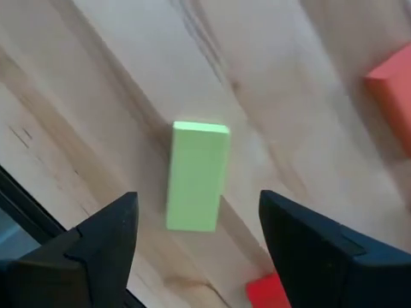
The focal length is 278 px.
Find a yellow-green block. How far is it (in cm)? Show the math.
Pixel: (195, 174)
Opposite edges: (193, 231), (202, 123)
Span in the image = sqrt((202 - 193)^2 + (231 - 123)^2) = 108 px
Actual span: about 6.4 cm
Depth = focal length * actual span / span in the image = 278 * 6.4 / 108 = 16.5 cm
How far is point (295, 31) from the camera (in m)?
0.138
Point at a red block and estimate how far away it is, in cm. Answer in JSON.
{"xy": [264, 290], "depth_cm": 18.8}
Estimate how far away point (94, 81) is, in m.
0.147
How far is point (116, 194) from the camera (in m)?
0.171
